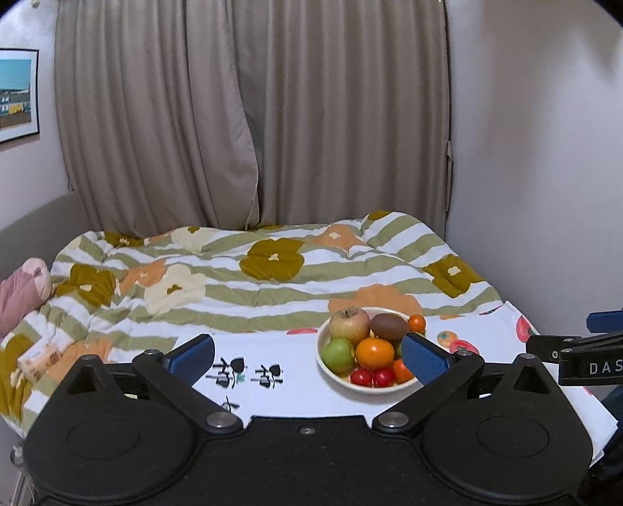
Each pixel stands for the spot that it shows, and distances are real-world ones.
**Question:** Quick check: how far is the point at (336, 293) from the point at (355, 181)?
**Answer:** Around 0.76 meters, point to point.

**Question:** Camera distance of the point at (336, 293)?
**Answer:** Depth: 0.95 meters.

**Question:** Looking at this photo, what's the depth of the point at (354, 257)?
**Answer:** Roughly 1.12 meters from the viewpoint.

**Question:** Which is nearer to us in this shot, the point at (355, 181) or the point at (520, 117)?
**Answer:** The closer one is the point at (520, 117).

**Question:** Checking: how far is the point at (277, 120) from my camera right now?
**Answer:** I'd say 1.23 meters.

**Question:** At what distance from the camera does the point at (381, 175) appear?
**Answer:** 1.43 meters from the camera.

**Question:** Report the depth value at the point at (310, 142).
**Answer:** I'd say 1.33 meters.

